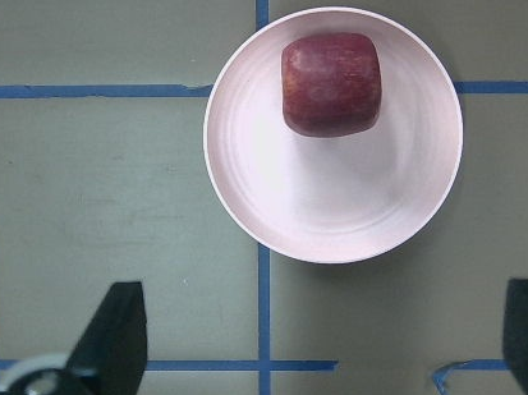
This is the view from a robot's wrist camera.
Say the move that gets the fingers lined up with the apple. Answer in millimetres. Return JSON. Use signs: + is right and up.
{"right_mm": 16, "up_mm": 42}

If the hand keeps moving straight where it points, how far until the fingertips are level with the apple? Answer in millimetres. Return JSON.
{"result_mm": 249}

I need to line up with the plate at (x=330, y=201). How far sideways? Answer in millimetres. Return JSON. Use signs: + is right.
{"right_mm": 22}

